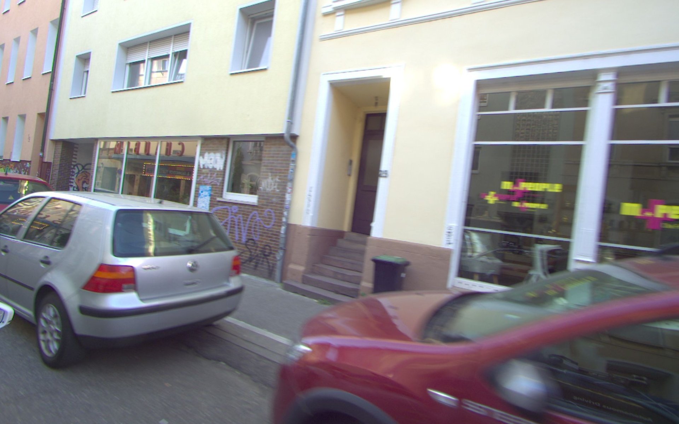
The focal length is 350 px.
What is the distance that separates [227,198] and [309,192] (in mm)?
2352

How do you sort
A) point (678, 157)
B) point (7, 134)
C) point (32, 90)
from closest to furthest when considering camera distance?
1. point (678, 157)
2. point (32, 90)
3. point (7, 134)

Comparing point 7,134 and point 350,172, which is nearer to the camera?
point 350,172

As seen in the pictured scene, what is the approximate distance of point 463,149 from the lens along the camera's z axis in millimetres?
5238

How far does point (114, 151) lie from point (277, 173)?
751cm

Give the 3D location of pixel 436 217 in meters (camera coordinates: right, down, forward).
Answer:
(1.47, -0.06, 5.36)

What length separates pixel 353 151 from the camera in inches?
298

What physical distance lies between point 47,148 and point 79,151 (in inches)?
38.0

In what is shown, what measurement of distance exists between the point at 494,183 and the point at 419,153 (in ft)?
15.9

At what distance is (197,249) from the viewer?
334cm

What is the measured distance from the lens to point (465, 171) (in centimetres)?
520

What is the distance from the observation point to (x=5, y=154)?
48.3ft

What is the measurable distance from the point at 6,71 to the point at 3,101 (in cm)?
128

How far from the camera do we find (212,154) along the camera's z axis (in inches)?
318

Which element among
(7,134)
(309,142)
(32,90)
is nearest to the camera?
(309,142)

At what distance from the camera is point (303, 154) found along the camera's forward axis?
6743 mm

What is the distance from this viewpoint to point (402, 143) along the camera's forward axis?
5690 millimetres

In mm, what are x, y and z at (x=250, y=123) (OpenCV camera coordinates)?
(-1914, -1984, 7342)

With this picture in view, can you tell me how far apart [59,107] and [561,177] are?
16003 millimetres

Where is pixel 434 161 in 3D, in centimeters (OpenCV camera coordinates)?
(146, -90, 543)

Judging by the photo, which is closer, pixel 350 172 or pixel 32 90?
pixel 350 172

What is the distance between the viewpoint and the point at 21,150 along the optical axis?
13.9m

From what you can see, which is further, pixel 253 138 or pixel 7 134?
pixel 7 134
